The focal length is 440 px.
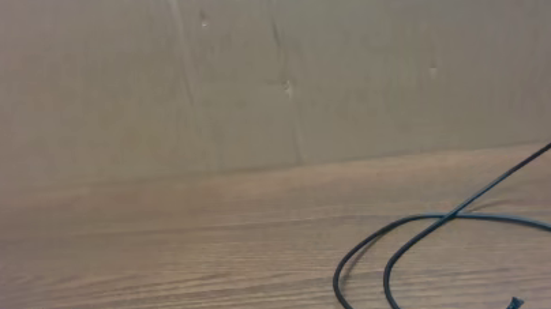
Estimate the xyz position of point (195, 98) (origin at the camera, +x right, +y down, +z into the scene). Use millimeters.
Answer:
(-118, -82, 667)

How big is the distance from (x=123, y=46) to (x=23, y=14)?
167mm

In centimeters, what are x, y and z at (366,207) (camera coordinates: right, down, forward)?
(10.4, 6.2, 50.4)

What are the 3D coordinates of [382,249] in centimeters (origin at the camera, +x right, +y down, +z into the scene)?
(10.5, 9.4, 42.5)

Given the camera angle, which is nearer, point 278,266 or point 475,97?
point 278,266

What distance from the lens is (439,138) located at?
0.596 meters

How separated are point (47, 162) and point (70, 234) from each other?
0.769 feet

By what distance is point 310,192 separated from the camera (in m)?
0.572

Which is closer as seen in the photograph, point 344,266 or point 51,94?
point 344,266

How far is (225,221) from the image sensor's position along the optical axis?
0.549 metres

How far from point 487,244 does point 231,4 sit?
0.431 metres

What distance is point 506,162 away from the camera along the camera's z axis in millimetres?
532

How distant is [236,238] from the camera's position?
50.4 cm

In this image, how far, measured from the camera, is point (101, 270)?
1.645ft

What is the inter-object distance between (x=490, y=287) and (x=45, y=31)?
2.264 feet

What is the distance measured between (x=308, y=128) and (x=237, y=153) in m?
0.119

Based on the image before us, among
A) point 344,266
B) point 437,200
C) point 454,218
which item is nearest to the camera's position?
point 344,266

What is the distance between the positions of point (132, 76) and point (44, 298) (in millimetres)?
344

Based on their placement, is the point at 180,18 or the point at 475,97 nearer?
the point at 475,97

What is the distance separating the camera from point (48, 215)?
69.0cm

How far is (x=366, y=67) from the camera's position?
23.11 inches

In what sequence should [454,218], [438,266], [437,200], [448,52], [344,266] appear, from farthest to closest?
1. [448,52]
2. [437,200]
3. [454,218]
4. [344,266]
5. [438,266]

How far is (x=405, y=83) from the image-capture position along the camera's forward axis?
1.907 feet
